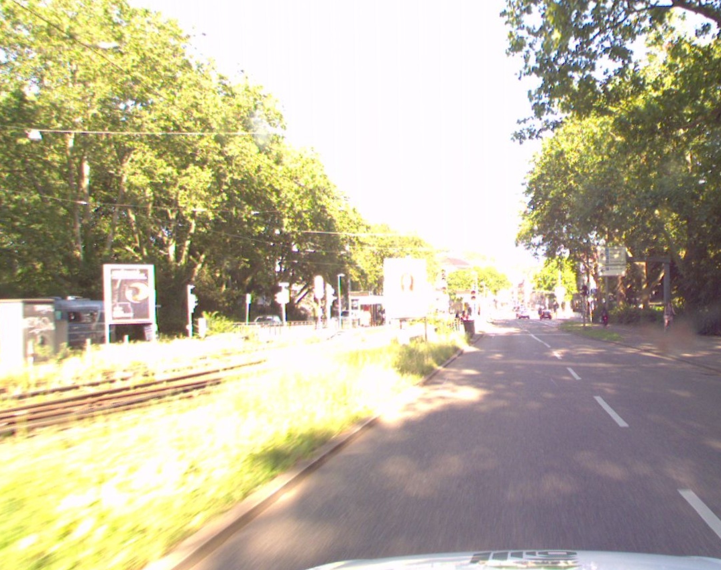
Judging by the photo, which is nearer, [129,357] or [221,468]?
[221,468]

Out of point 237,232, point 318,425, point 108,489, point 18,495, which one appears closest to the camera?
point 18,495

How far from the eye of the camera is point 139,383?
56.5ft

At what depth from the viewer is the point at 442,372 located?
16.2 metres

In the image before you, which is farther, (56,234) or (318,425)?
(56,234)

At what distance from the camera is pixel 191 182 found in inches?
1590

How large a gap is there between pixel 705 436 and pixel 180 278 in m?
52.4

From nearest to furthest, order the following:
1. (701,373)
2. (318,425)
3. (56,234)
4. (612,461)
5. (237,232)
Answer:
(612,461) → (318,425) → (701,373) → (56,234) → (237,232)

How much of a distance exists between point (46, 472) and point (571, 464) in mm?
4684

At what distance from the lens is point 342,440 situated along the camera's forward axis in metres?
7.75

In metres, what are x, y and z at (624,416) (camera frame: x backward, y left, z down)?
(-8.56, -3.74, 1.83)

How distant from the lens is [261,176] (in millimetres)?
50137

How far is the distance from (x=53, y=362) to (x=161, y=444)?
48.6 feet

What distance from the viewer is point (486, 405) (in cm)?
1045

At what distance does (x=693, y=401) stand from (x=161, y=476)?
8.01 metres

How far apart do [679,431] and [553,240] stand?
197ft

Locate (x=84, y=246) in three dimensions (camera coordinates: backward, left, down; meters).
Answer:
(-46.39, 16.40, -2.29)

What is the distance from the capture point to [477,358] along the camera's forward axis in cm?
2041

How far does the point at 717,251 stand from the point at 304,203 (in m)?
33.2

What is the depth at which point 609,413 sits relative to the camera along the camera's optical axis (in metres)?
8.78

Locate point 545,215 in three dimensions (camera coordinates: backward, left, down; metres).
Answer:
(-52.21, -15.64, -5.70)

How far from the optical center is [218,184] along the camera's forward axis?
46221 millimetres

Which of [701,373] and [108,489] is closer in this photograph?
[108,489]
